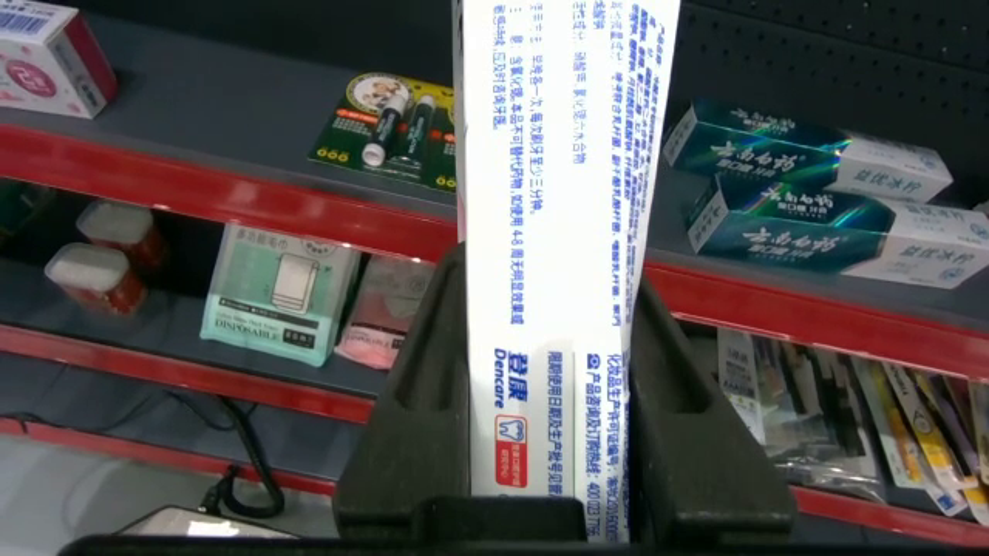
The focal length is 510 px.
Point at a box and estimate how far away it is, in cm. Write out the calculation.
Location: (750, 144)
Opposite edges: (672, 130), (945, 187)
Span in pixels = sqrt((945 - 672)**2 + (187 - 130)**2) = 279 px
Real span ~ 22.5 cm
Distance from the camera = focal length * real span / span in pixels = 510 * 22.5 / 279 = 41.1 cm
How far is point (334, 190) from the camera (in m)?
0.366
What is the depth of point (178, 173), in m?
0.367
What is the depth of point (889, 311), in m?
0.379
